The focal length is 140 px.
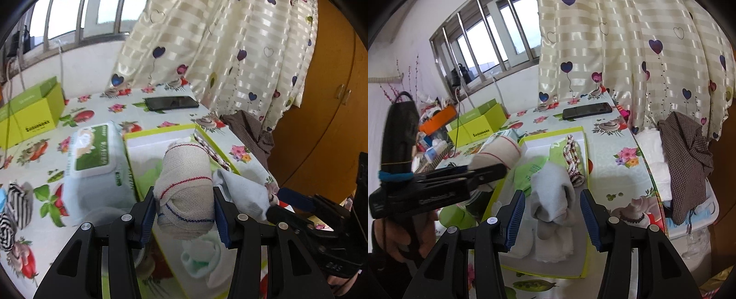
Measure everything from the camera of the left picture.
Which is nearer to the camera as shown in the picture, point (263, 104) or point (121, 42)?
point (121, 42)

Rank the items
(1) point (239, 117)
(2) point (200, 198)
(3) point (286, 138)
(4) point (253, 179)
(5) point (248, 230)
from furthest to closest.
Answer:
1. (3) point (286, 138)
2. (1) point (239, 117)
3. (4) point (253, 179)
4. (2) point (200, 198)
5. (5) point (248, 230)

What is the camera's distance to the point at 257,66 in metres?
0.476

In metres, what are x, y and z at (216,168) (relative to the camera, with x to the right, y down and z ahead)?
(0.047, 0.020, 0.195)

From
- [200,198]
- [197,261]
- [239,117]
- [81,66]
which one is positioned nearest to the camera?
[200,198]

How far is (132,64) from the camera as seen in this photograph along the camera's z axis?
0.352 meters

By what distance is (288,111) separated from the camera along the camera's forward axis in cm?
64.0

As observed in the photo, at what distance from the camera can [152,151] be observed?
248 mm

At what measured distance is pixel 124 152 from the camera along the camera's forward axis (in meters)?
0.184

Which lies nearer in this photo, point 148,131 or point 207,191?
point 207,191

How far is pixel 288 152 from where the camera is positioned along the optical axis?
0.705 m

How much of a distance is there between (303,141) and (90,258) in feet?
3.069

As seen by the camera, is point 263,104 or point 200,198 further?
point 263,104

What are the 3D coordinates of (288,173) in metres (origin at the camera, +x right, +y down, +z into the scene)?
(0.684, 0.118, 0.728)

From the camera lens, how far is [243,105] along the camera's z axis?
0.650m

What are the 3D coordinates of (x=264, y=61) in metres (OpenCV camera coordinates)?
(0.361, -0.409, 0.445)

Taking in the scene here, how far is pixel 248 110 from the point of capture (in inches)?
25.89

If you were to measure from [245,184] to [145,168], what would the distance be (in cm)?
14.9

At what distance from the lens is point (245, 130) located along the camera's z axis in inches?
21.12

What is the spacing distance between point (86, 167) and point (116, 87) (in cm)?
37.3

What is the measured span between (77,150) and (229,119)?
22.07 inches

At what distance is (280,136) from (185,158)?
88.0 cm

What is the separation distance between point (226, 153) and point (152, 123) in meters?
0.178
